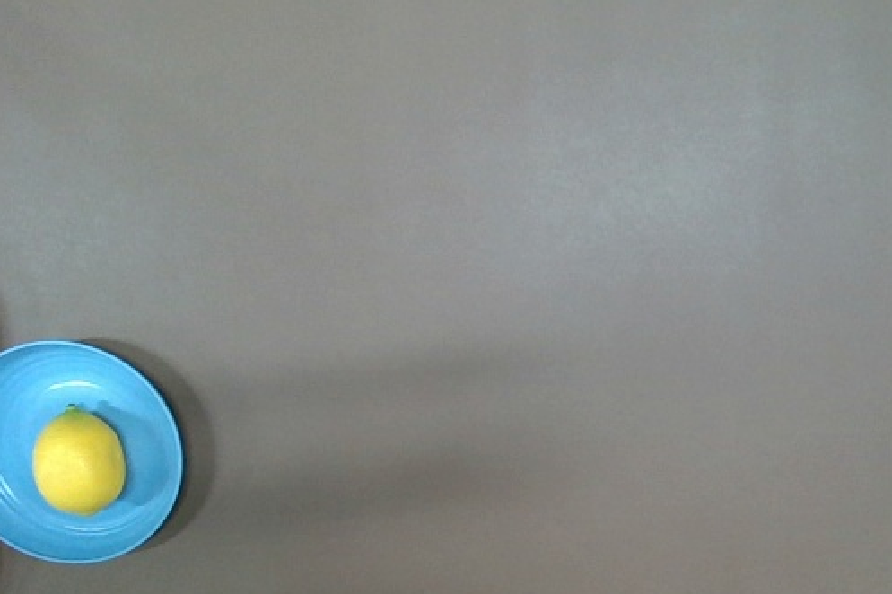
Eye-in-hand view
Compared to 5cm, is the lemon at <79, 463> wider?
Yes.
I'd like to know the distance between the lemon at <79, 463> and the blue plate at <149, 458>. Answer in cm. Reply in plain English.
I'd say 5.8cm.
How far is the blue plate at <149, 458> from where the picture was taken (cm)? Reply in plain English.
Close to 61.0cm.
